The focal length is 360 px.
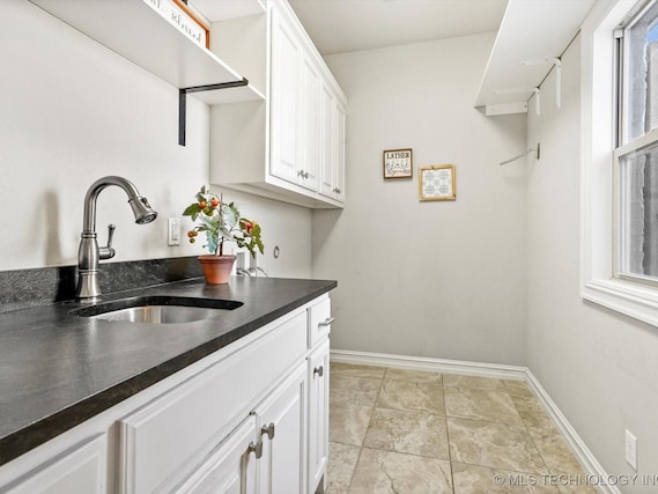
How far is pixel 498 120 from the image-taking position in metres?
2.71

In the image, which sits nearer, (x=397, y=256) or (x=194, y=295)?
(x=194, y=295)

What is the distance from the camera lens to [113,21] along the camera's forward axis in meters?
1.03

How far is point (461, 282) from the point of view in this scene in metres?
2.82

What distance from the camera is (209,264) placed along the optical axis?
1.42 meters

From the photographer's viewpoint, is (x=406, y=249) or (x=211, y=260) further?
(x=406, y=249)

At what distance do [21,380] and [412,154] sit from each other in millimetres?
2812

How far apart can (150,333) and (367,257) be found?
2442mm

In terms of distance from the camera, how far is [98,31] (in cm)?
108

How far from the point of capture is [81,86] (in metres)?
1.09

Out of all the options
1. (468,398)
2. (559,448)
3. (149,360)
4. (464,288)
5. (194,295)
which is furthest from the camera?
(464,288)

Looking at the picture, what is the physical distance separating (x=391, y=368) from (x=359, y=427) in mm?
991

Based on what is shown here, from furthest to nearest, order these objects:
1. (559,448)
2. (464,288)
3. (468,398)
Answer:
(464,288), (468,398), (559,448)

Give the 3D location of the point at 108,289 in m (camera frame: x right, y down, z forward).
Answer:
(-0.71, 0.14, 1.16)

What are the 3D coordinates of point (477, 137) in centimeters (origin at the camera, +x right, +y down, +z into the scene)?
(115, -85, 275)

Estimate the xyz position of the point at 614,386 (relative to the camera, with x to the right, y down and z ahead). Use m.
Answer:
(1.13, 0.55, 1.39)

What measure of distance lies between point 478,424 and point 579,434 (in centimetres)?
49

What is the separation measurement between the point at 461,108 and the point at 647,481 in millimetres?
2465

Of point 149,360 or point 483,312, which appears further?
point 483,312

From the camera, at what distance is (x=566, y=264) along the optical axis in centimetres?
192

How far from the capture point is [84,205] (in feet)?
3.35

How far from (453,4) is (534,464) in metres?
2.75

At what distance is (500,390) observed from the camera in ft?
8.14
